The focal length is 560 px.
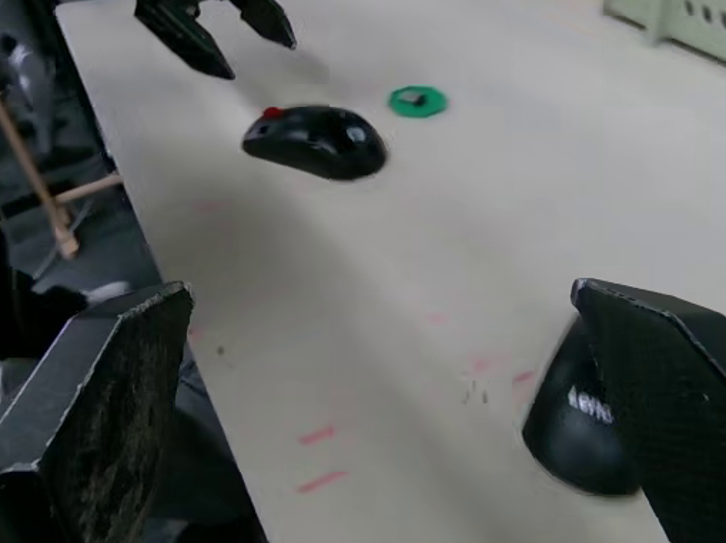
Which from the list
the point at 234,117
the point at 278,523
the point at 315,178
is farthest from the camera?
the point at 234,117

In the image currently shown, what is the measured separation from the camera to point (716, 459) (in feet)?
0.227

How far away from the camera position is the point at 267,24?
45.7 centimetres

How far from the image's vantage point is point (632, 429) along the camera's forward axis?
0.088 meters

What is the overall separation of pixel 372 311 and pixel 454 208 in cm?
10.2

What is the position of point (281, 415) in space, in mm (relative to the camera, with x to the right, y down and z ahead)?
(-38, 66, 258)

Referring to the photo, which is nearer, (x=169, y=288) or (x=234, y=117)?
(x=169, y=288)

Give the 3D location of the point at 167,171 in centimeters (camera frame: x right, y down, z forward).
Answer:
(-14.7, -7.5, 41.0)

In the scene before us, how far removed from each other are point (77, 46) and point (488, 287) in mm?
553

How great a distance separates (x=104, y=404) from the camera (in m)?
0.066

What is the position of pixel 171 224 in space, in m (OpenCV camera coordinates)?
(-0.127, -0.031, 0.365)

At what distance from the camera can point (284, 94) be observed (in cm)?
49.0

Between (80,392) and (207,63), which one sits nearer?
(80,392)

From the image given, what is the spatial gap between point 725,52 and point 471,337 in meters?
0.392

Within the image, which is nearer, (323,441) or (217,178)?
(323,441)

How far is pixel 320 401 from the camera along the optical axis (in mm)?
263

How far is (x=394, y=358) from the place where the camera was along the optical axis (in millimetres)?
280

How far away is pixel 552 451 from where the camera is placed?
0.769 ft

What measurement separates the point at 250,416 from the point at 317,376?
0.037m

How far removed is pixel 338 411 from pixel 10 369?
0.302m

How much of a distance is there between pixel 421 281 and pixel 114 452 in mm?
257

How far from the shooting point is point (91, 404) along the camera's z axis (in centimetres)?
6.3

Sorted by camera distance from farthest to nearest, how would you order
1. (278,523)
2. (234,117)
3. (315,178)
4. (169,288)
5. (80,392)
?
1. (234,117)
2. (315,178)
3. (278,523)
4. (169,288)
5. (80,392)
